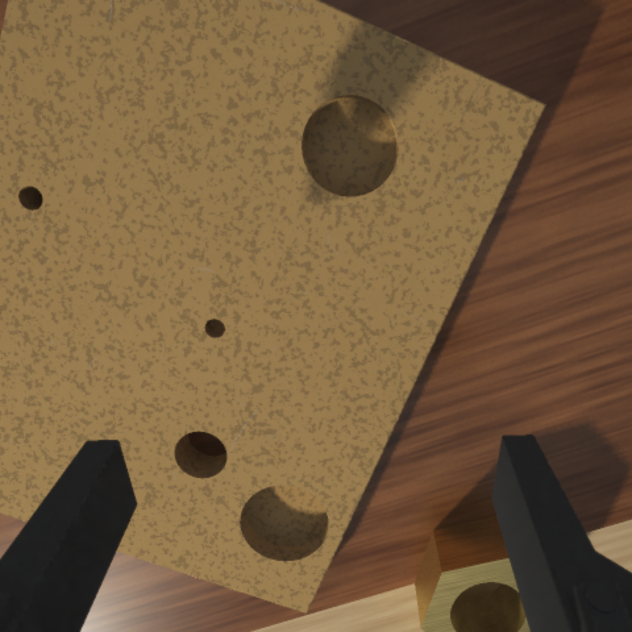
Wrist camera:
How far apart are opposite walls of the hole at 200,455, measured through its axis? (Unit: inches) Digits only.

0.6

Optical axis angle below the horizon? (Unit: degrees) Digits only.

74

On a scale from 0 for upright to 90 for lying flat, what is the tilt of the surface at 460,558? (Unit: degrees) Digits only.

0

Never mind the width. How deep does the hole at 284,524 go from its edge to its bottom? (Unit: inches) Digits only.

0.3

